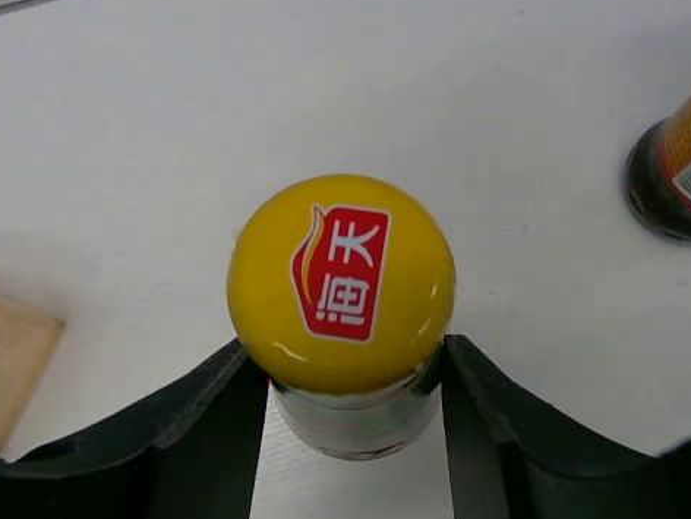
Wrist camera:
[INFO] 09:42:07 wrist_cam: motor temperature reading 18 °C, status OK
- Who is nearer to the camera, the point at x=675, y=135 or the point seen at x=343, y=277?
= point seen at x=343, y=277
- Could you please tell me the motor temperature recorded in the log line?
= 18 °C
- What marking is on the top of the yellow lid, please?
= A red emblem with white characters
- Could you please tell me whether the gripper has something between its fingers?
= Yes, the gripper has a container between its two fingers.
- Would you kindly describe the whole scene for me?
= Two black gripper fingers are around a container with a glossy yellow top, above a pale, whitish surface. Part of a dark bottle-like object with a colourful label shows at the right edge. A light brown, wood-coloured piece is partly visible at the left edge.
